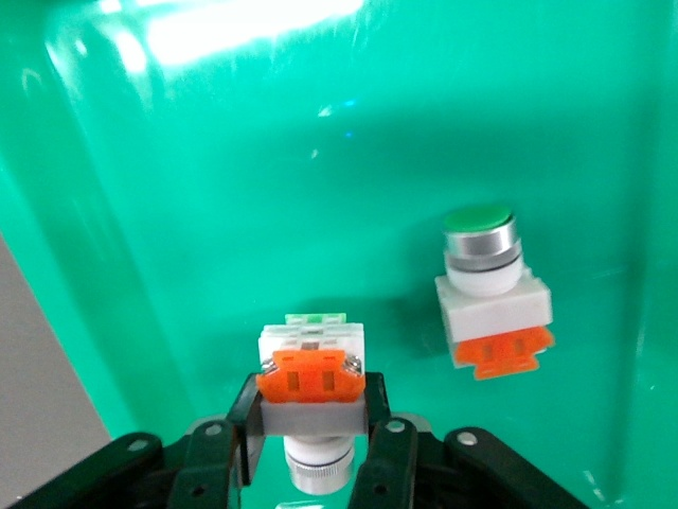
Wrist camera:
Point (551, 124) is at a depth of 5.9 in.
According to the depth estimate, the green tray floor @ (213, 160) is 6.3 in from the camera.
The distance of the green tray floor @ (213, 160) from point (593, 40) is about 5.6 in.
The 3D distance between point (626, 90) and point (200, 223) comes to 6.6 in.
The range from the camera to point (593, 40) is 5.5 in.
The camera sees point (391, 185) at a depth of 6.4 in.
